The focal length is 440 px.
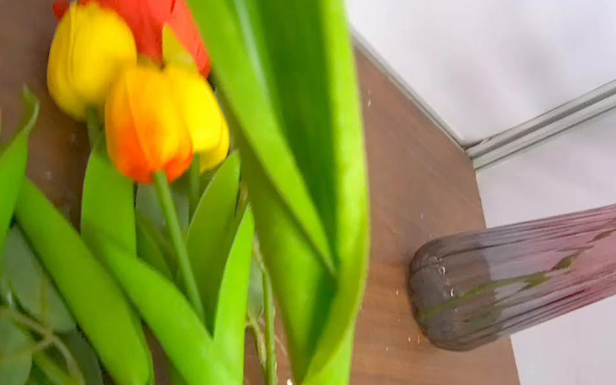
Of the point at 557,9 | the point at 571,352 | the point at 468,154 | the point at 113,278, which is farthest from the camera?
the point at 468,154

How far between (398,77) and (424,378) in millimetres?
352

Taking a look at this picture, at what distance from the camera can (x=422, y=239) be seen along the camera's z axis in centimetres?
46.3

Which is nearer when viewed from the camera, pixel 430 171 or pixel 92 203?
pixel 92 203

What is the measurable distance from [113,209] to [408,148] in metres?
0.395

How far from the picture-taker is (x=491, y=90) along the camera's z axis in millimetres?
636

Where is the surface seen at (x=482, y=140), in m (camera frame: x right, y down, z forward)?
(0.291, -0.075, 0.738)

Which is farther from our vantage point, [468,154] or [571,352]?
[468,154]

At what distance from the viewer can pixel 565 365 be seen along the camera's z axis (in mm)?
576

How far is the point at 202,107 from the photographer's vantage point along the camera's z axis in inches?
7.68

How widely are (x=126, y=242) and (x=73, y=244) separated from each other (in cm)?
1.9

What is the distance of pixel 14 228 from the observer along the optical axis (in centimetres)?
16.1

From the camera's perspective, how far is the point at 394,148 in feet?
1.588

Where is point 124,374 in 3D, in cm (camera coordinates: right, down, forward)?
(-6.9, 6.5, 16.0)

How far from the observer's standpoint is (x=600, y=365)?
55.2 centimetres

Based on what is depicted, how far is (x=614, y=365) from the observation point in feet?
1.781

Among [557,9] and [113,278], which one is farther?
[557,9]

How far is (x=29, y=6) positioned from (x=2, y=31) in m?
0.021

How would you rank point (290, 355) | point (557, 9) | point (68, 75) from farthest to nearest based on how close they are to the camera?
point (557, 9) > point (68, 75) > point (290, 355)

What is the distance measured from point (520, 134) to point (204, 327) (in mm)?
675

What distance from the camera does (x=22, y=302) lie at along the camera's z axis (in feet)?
0.482

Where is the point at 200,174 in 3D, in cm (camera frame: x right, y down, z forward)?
(-4.7, -0.6, 20.2)

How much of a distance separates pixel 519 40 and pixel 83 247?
0.558 m
